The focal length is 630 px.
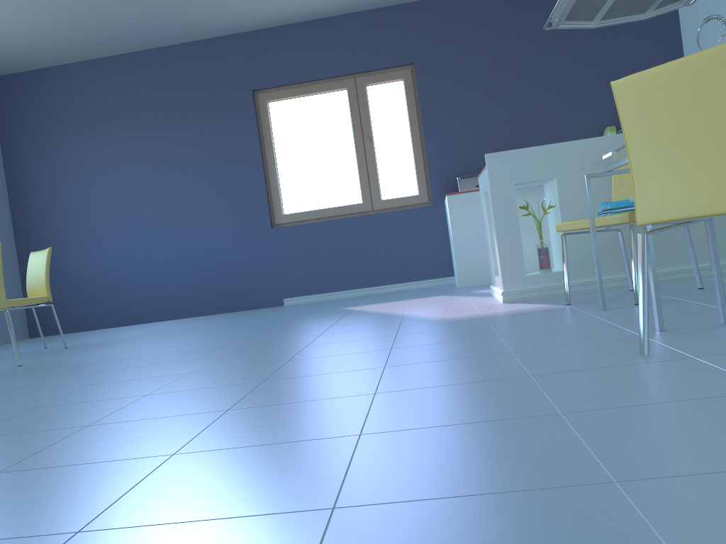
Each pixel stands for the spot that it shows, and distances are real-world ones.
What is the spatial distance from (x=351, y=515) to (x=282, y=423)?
0.58m

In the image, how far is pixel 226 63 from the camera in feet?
18.7

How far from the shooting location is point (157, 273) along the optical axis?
584cm

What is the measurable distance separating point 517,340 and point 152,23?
4.47 m

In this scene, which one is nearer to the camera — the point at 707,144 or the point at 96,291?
the point at 707,144

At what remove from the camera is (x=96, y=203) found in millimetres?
5878

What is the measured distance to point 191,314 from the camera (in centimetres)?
582

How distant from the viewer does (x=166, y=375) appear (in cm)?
241

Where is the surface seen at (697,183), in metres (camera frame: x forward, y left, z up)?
(1.47, -0.78, 0.21)

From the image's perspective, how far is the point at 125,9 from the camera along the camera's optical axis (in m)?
4.88

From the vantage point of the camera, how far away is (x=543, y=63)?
5.41m

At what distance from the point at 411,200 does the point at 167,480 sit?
15.3 feet

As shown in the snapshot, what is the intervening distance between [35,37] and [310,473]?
5.39 m

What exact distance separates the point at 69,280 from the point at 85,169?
1.06 m

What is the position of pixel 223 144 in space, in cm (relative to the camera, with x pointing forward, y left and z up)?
(573, 127, 117)

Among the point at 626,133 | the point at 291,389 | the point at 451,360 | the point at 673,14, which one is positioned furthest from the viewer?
the point at 673,14

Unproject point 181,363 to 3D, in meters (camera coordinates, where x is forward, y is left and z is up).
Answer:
(2.71, 0.78, -0.39)

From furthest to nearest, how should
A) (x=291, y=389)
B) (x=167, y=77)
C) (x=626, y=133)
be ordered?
(x=167, y=77) → (x=291, y=389) → (x=626, y=133)

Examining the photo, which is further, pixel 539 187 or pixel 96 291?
pixel 96 291

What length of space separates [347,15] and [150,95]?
6.35 feet

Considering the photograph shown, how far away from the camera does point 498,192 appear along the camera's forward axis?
3.34 meters

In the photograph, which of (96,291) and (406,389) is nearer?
(406,389)

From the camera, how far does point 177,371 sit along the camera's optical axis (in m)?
2.47
